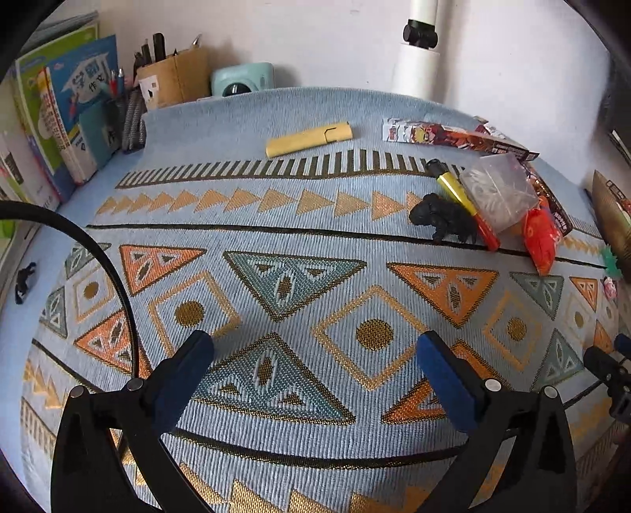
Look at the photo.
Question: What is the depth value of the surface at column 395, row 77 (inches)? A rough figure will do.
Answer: 7 in

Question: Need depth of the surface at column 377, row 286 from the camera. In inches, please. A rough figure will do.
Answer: 5 in

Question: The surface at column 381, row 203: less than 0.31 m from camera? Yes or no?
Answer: yes

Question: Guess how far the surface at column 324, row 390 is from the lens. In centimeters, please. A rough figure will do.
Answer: 10 cm

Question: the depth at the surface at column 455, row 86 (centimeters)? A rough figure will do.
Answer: 22 cm

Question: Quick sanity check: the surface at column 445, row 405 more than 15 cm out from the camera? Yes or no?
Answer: no

